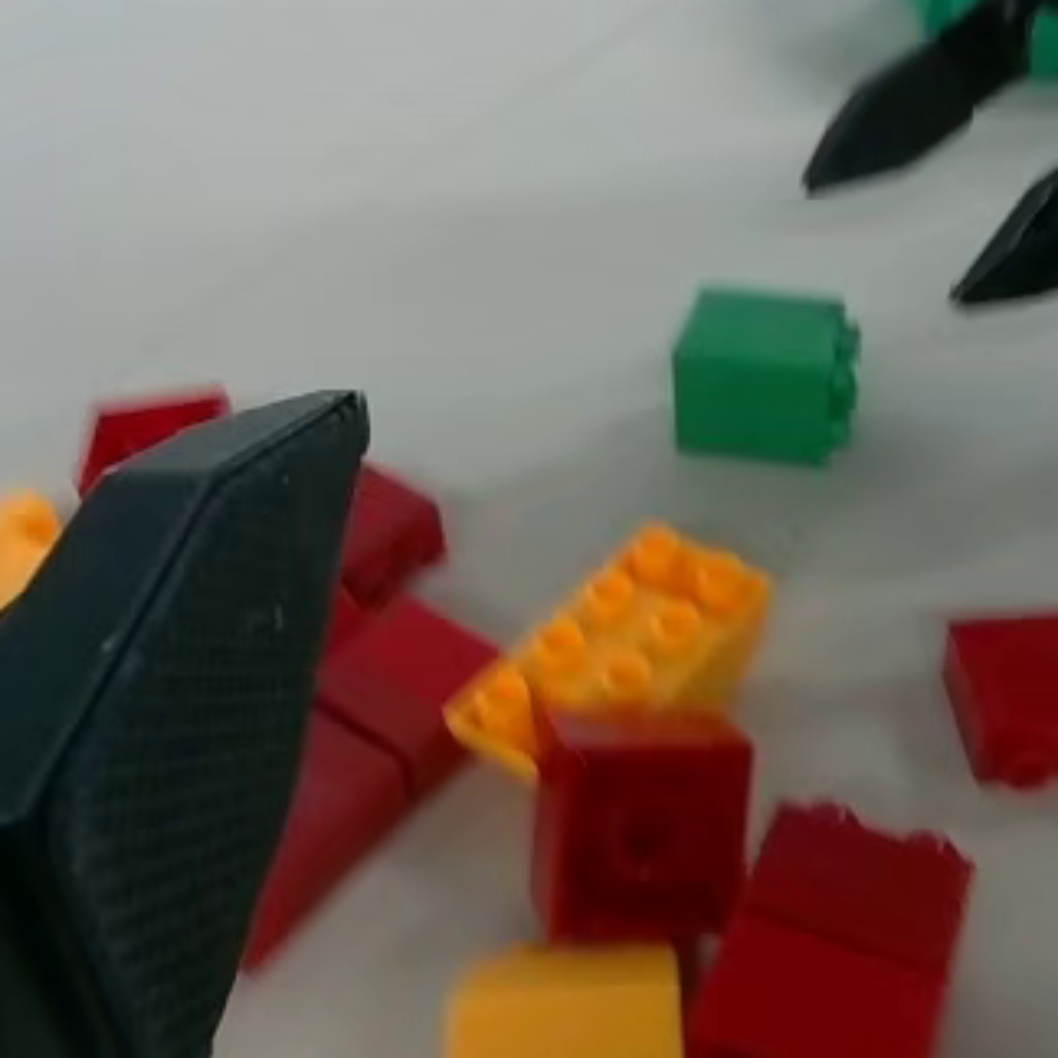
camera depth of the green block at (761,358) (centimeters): 30.1
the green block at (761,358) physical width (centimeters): 4.4
